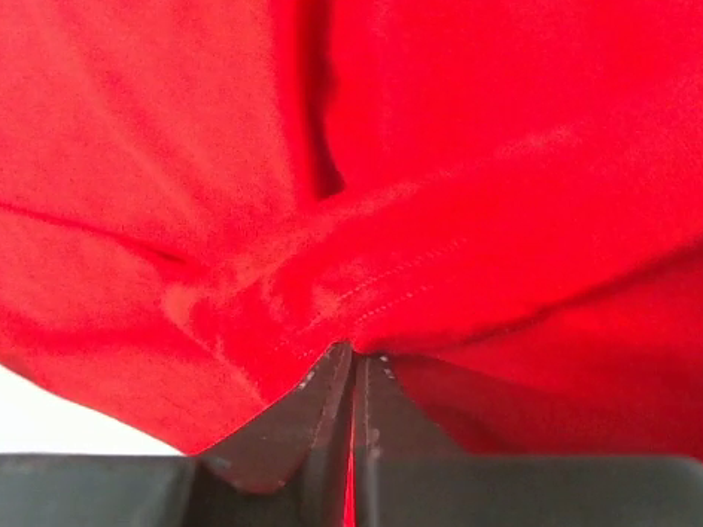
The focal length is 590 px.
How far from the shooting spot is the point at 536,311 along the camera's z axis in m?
0.119

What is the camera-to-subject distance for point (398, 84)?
0.126 m

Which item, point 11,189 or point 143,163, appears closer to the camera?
point 143,163

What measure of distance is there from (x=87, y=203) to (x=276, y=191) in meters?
0.093

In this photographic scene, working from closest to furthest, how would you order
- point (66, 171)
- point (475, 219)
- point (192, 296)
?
point (475, 219) → point (192, 296) → point (66, 171)

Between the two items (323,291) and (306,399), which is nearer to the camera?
(306,399)

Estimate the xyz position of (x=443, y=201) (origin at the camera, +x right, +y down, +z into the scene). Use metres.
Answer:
(0.020, -0.013, 0.126)

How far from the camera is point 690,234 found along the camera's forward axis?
98mm

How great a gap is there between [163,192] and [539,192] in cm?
11.6

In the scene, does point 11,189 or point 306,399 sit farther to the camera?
point 11,189

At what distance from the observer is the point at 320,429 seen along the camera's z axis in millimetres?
92

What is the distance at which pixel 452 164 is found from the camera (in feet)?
0.405

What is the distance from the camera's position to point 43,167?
22.6cm

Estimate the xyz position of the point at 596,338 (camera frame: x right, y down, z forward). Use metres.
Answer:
(0.049, 0.015, 0.114)

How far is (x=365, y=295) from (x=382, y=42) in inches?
2.20

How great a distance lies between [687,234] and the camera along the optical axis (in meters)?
0.098

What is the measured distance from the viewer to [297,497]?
6.6 cm

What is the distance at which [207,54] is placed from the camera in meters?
0.157

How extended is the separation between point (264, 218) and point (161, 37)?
60 millimetres

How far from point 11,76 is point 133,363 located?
11.6 centimetres

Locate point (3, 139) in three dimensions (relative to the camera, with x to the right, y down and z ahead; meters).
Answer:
(-0.138, -0.049, 0.240)

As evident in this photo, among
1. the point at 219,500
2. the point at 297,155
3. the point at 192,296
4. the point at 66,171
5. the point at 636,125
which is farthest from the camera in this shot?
the point at 66,171
